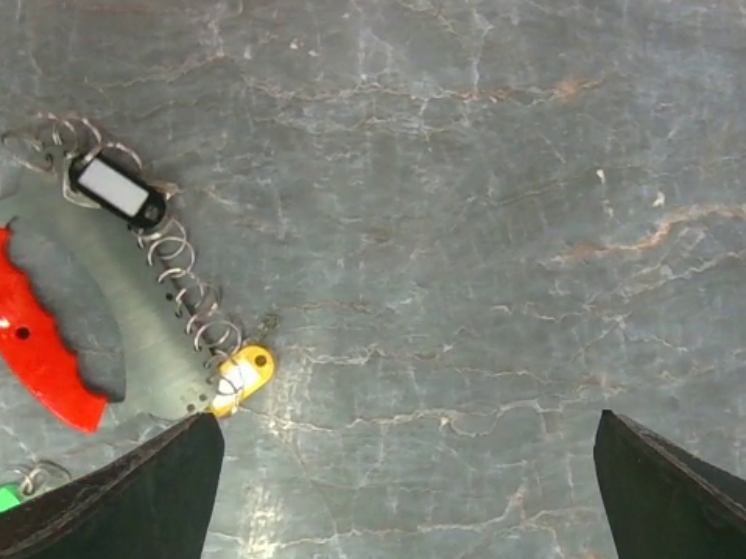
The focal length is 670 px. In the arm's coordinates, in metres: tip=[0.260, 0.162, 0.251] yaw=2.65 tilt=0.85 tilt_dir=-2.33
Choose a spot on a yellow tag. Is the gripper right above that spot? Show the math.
Yellow tag: pixel (246, 369)
Spot straight below the gripper: (288, 354)
Gap right in the image ≈ -0.024 m
Gap up in the image ≈ -0.007 m
Image right, in the arm's axes = (cos(yaw), sin(yaw)) = (cos(2.65), sin(2.65)) = (-0.882, 0.472)
Image up, in the arm's axes = (-sin(yaw), cos(yaw)) = (-0.472, -0.882)
Move = gap right · image right + gap up · image up = -0.024 · (-0.882, 0.472) + (-0.007) · (-0.472, -0.882) = (0.024, -0.005) m
Goal = tip + move = (0.260, 0.162) + (0.024, -0.005) = (0.284, 0.157) m
Distance to move = √(0.024² + (-0.005)²) = 0.025 m
Lined up (within 0.02 m)? 0.025 ≥ 0.02, so no
